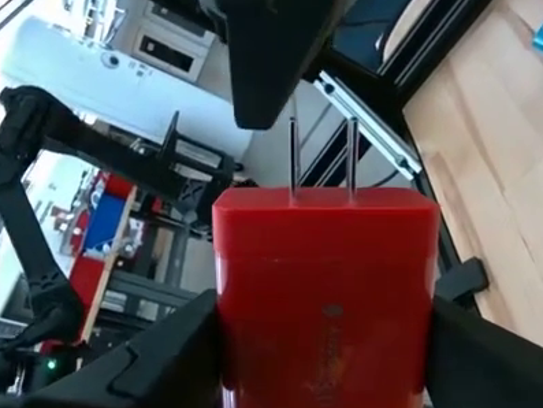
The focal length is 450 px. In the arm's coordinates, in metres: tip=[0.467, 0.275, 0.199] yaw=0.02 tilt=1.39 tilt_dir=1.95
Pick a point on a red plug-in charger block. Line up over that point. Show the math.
Red plug-in charger block: at (326, 327)
Where the gripper would land: right of the picture
Offset right in the picture ≈ 0.010 m (measured in the arm's xy plane; from this camera angle, the point appears left of the landing spot)
Offset up in the picture ≈ -0.013 m
Picture right, in the arm's axes = (cos(yaw), sin(yaw)) = (cos(0.02), sin(0.02)) = (1.000, 0.020)
Picture up, in the arm's axes = (-sin(yaw), cos(yaw)) = (-0.020, 1.000)
Move = offset right × picture right + offset up × picture up = 0.010 × (1.000, 0.020) + (-0.013) × (-0.020, 1.000) = (0.010, -0.013) m
Target = tip + move = (0.467, 0.275) + (0.010, -0.013) = (0.477, 0.262) m
Distance to move = √(0.010² + (-0.013)²) = 0.016 m
Lined up before the move (within 0.02 m)? 0.016 < 0.02, so yes
